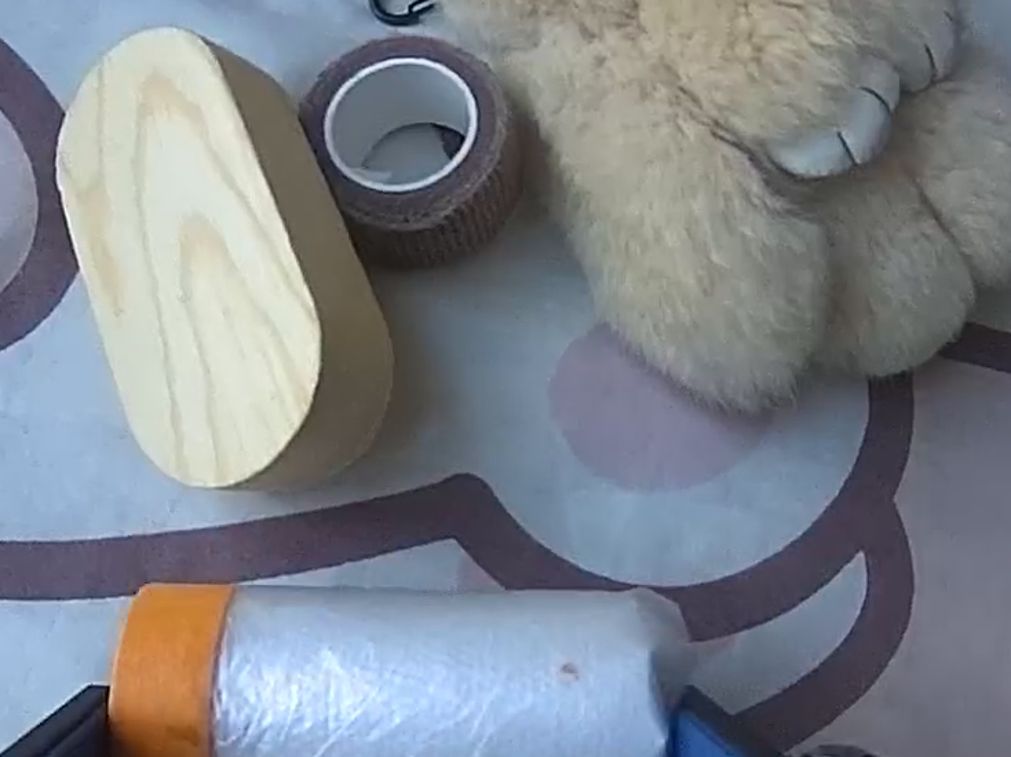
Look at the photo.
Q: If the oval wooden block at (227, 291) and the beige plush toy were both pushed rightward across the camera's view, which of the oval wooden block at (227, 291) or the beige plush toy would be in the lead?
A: the beige plush toy
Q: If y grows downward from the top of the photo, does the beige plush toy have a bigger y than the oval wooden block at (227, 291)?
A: no
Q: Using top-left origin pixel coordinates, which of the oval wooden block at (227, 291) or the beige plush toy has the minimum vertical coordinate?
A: the beige plush toy
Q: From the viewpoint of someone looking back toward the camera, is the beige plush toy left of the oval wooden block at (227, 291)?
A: yes
